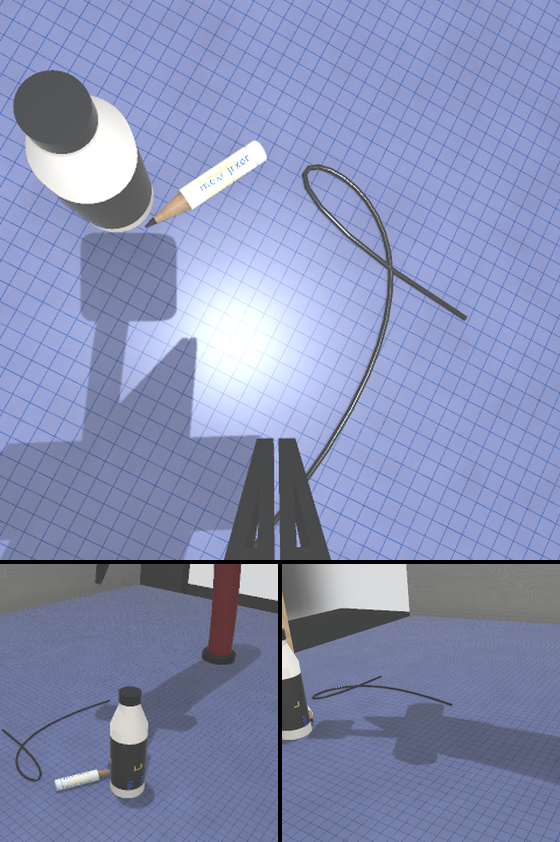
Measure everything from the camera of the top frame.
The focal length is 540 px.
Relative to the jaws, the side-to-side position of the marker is 40 mm left.
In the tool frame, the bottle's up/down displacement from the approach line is 29 mm up.
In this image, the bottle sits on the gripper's left.
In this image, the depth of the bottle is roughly 234 mm.
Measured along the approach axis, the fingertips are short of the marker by 271 mm.
